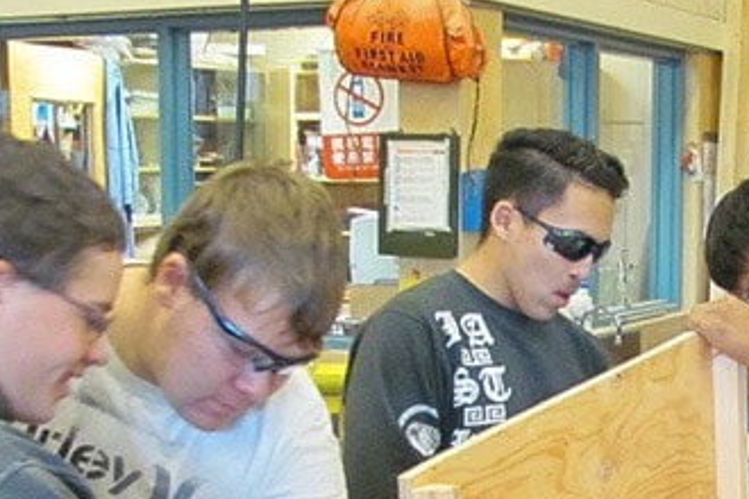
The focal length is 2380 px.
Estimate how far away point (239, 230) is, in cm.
211.6
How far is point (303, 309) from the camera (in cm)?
213.7
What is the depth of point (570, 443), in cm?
231.1
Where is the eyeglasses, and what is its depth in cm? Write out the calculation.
Pixel: (243, 339)
Opposite edges: (187, 275), (287, 370)
Size in the image = sqrt((287 - 187)^2 + (370 - 275)^2) = 138 px
Actual size ≈ 12.5 cm
Depth = focal length * actual size / size in the image = 2380 * 12.5 / 138 = 215.6 cm
